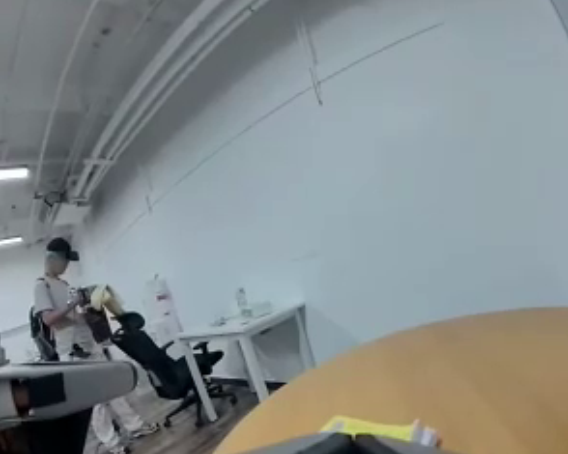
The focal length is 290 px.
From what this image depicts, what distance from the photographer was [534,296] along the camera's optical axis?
1099mm

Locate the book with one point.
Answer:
(377, 429)

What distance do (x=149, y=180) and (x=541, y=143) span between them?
150.59 inches

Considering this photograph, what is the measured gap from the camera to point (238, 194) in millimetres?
2546

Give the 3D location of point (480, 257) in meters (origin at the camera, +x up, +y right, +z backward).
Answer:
(-0.130, 1.027, -1.312)

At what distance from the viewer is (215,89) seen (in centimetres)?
276.6

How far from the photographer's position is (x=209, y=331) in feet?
6.536

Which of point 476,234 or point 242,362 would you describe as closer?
point 476,234

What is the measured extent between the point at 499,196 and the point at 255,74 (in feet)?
6.776

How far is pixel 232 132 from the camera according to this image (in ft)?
8.481

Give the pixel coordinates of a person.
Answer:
[64, 298]

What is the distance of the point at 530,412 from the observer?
260 millimetres

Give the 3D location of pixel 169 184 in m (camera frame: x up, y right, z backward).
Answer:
(0.488, -1.274, -3.318)

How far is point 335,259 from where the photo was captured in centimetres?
193.5

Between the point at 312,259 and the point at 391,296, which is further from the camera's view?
the point at 312,259

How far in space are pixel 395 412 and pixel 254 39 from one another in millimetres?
2845

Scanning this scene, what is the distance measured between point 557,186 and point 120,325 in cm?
299.3

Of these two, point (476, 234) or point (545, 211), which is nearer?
point (545, 211)

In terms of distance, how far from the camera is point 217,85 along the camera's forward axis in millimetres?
2746
